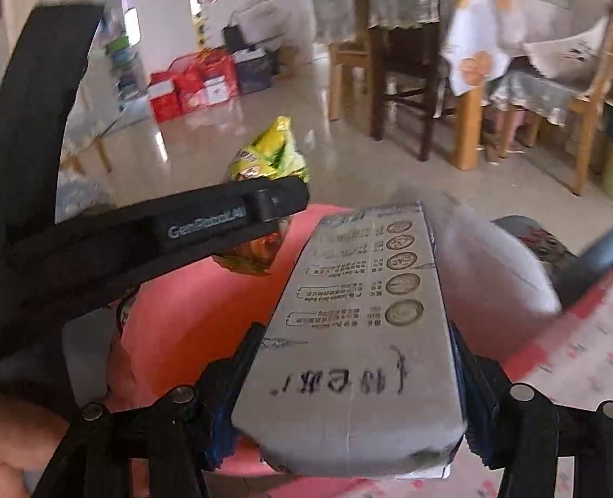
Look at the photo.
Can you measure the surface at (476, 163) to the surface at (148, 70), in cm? It comes to 280.0 centimeters.
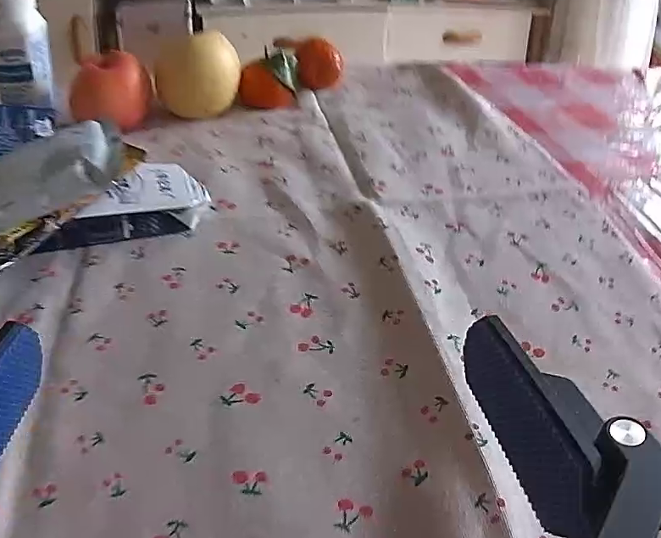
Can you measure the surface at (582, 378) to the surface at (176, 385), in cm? It comes to 20.2 centimeters.
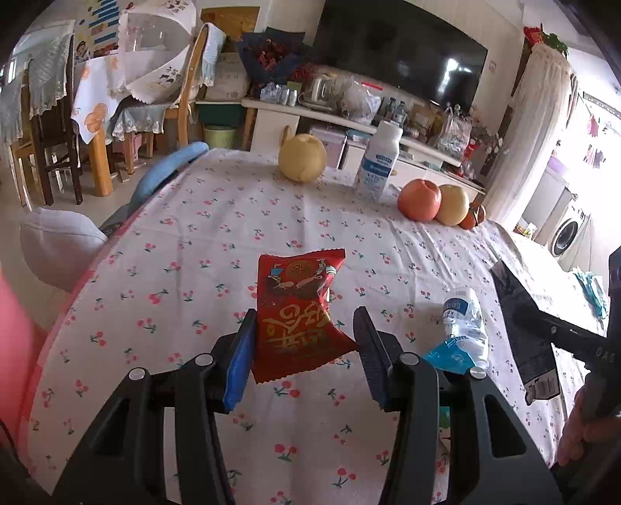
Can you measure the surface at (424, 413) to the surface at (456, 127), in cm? It comes to 170.9 centimeters.
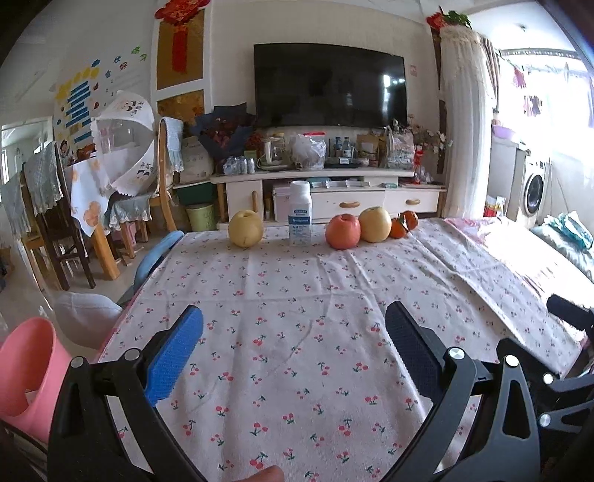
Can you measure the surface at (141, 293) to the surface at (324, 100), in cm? It comes to 166.9 centimeters.
